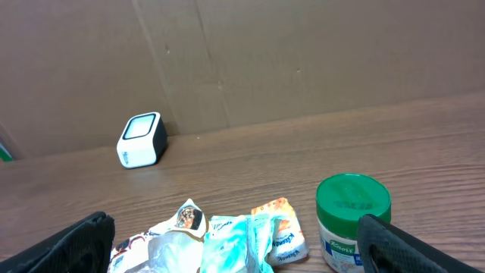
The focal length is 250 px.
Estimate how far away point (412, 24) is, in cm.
49.4
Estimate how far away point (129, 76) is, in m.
0.647
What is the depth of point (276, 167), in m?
0.444
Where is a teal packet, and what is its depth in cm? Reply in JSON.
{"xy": [242, 243], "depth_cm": 22.4}
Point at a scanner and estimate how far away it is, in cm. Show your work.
Pixel: (142, 139)
Opposite edges: (117, 146), (167, 135)
Size in the image = sqrt((167 - 117)**2 + (146 - 135)**2) = 51 px
Real size ~ 11.9 cm
Distance = focal length * real size / size in the image = 250 * 11.9 / 51 = 58.3 cm
